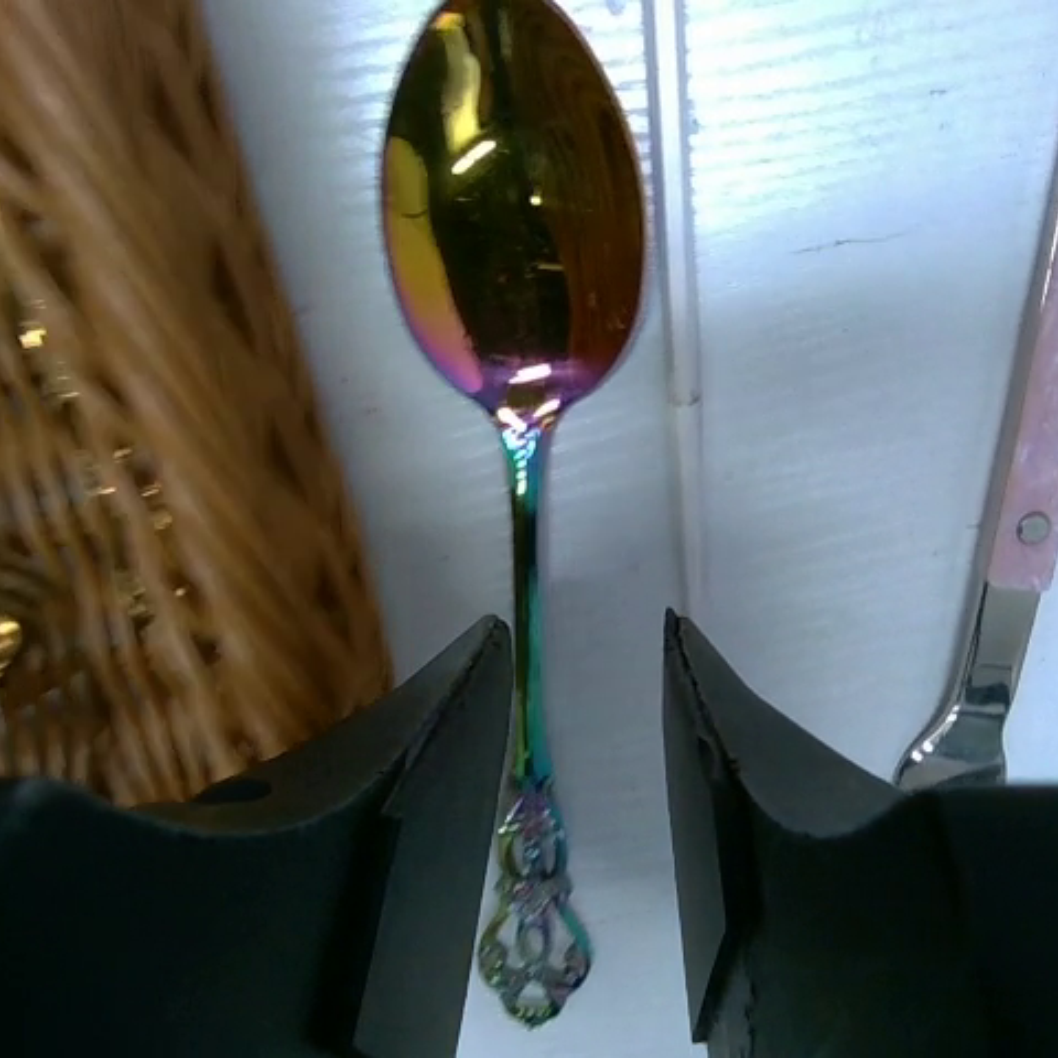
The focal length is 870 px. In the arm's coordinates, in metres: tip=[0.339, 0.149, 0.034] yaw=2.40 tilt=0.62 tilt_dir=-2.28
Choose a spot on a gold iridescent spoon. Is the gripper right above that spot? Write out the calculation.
Gold iridescent spoon: pixel (512, 175)
Spot straight below the gripper: (593, 596)
Offset right in the image ≈ -0.010 m
Offset up in the image ≈ 0.073 m
Image right, in the arm's axes = (cos(yaw), sin(yaw)) = (cos(2.40), sin(2.40)) = (-0.737, 0.675)
Image up, in the arm's axes = (-sin(yaw), cos(yaw)) = (-0.675, -0.737)
Move = offset right × image right + offset up × image up = -0.010 × (-0.737, 0.675) + 0.073 × (-0.675, -0.737) = (-0.042, -0.061) m
Goal = tip + move = (0.339, 0.149) + (-0.042, -0.061) = (0.297, 0.088) m
Distance to move = √((-0.042)² + (-0.061)²) = 0.074 m
Lined up (within 0.02 m)? 0.074 ≥ 0.02, so no
